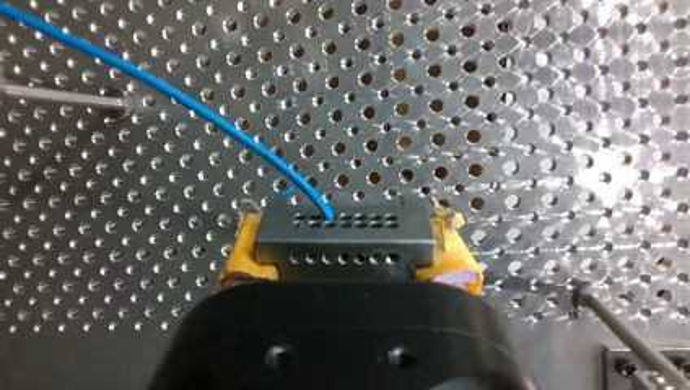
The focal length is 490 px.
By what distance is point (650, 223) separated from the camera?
10.84 inches

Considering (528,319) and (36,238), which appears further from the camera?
(36,238)

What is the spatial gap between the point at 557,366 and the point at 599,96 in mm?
160

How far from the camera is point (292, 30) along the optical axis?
293mm

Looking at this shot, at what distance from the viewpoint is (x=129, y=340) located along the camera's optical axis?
34.1cm

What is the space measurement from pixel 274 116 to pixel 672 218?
23.8cm

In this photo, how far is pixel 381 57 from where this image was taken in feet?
0.953

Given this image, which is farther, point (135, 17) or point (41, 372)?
point (41, 372)

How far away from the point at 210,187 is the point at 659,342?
0.936 ft

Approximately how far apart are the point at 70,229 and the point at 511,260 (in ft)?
0.955

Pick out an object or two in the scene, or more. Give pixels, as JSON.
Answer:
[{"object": "connector", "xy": [345, 236]}, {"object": "blue cable", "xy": [187, 101]}]

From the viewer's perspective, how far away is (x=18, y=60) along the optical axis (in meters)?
0.324

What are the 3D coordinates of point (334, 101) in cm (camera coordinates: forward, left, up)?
(29.5, 0.6, 6.0)

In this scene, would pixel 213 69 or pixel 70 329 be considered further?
pixel 70 329

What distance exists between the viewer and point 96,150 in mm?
324

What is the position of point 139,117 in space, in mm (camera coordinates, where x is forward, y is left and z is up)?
(320, 134, 54)

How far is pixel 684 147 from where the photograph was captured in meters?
0.267

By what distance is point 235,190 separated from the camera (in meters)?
0.313
